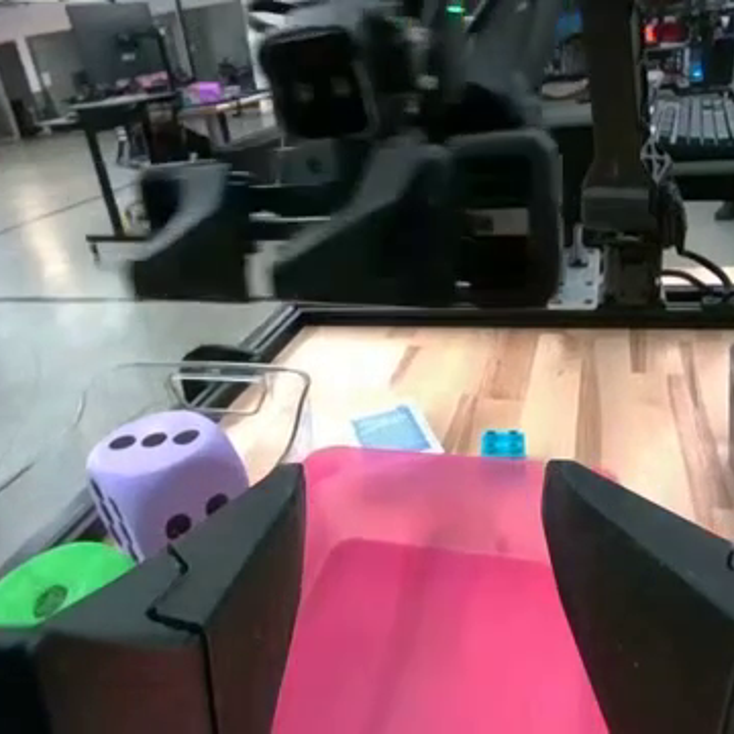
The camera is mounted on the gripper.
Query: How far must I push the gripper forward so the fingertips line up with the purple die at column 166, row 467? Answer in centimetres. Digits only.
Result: 25.5
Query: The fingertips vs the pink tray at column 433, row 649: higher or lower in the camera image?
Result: higher
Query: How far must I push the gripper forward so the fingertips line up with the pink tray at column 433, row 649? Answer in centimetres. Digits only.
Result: 18.4
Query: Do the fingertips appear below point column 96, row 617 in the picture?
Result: no
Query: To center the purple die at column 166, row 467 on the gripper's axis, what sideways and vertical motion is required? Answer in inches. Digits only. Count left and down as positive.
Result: [5.2, 5.2]
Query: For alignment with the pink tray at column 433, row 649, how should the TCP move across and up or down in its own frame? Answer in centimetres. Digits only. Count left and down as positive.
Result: [-2.4, 20.4]
